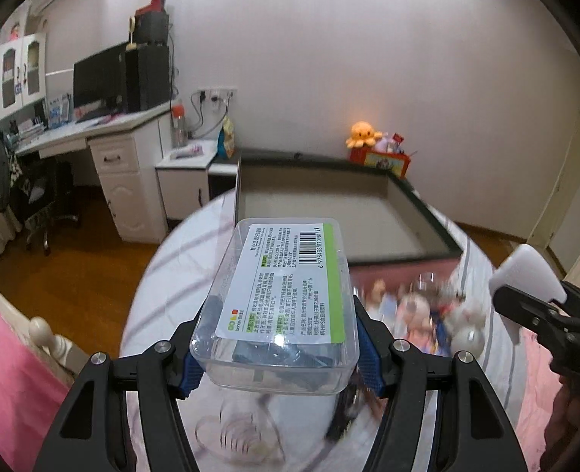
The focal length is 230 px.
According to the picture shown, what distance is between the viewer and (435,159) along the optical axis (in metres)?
1.400

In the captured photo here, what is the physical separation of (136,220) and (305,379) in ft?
4.443

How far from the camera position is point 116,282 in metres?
0.961

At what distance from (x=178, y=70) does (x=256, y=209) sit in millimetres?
1324

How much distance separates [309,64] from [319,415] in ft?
4.729

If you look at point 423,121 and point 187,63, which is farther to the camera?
point 423,121

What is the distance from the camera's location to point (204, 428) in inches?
4.98

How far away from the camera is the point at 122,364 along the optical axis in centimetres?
5.8

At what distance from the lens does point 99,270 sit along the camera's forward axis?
98.0 cm

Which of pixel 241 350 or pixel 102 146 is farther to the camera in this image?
pixel 102 146

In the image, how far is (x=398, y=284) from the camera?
0.244m

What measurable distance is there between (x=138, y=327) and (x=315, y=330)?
0.646 ft

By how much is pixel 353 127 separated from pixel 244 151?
0.657 m

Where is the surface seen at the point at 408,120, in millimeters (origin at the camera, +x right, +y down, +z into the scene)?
(777, -746, 1248)

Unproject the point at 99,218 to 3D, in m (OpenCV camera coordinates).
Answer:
(-1.383, -0.132, 1.290)

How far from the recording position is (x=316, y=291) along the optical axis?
9.2 cm

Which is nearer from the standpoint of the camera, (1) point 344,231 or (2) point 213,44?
(1) point 344,231

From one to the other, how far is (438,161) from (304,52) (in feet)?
3.854

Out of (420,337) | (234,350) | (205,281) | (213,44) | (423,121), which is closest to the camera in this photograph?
(234,350)

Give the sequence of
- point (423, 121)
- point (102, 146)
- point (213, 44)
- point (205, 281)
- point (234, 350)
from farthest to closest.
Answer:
1. point (423, 121)
2. point (213, 44)
3. point (102, 146)
4. point (205, 281)
5. point (234, 350)

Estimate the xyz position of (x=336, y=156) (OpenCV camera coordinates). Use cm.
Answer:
(30.5, -51.0, 143.4)

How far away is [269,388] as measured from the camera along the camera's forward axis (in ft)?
0.260

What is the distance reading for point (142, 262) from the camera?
109.2cm
